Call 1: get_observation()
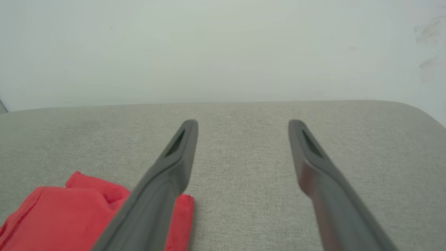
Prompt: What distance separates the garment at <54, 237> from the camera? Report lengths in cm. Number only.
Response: 25.4

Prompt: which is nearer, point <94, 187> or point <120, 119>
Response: point <94, 187>

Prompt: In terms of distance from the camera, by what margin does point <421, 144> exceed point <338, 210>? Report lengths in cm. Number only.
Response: 28.0

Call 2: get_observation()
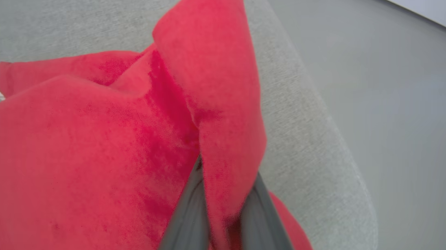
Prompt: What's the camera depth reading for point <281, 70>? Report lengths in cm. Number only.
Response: 19.5

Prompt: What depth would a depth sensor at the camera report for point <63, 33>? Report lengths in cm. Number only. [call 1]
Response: 67.7

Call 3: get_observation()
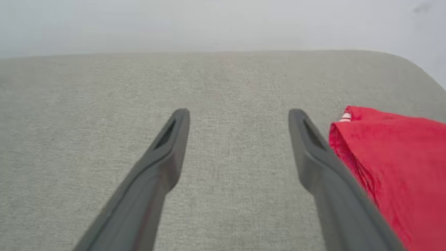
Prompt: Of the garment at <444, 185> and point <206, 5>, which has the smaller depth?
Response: garment at <444, 185>

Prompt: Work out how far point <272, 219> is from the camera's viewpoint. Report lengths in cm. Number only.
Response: 22.0

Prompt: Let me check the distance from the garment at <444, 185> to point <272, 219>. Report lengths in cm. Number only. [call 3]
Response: 14.6

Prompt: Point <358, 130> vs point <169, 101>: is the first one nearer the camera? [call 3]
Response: yes

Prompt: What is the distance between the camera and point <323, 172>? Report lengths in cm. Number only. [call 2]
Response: 17.2

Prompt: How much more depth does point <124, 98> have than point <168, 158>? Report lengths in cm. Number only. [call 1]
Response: 68.1

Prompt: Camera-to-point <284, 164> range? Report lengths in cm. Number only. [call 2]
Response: 17.1

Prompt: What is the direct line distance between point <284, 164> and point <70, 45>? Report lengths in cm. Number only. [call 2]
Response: 20.8

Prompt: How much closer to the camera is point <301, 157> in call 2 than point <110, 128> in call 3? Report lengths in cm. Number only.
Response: 12.7

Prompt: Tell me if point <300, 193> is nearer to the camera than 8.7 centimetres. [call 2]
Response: no

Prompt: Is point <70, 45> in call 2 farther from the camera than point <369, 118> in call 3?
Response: no

